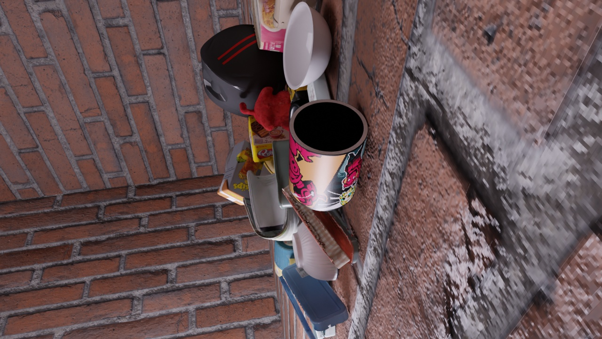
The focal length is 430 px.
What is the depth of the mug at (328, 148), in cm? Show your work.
Opposite edges: (326, 99), (326, 211)
Physical span: about 12.8 cm
Span in the image = 211 - 99 = 112 px
Distance = focal length * physical span / span in the image = 430 * 12.8 / 112 = 49.1 cm
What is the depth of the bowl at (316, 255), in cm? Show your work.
Opposite edges: (298, 226), (336, 278)
Physical span: about 11.2 cm
Span in the image = sqrt((336 - 298)^2 + (278 - 226)^2) = 64 px
Distance = focal length * physical span / span in the image = 430 * 11.2 / 64 = 75.2 cm
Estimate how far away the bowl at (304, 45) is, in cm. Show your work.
Opposite edges: (304, 2), (294, 89)
Physical span: about 11.6 cm
Span in the image = sqrt((304 - 294)^2 + (89 - 2)^2) = 88 px
Distance = focal length * physical span / span in the image = 430 * 11.6 / 88 = 56.7 cm
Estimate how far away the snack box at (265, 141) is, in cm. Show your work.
Opposite edges: (253, 117), (254, 161)
Physical span: about 9.5 cm
Span in the image = sqrt((254 - 253)^2 + (161 - 117)^2) = 44 px
Distance = focal length * physical span / span in the image = 430 * 9.5 / 44 = 92.8 cm
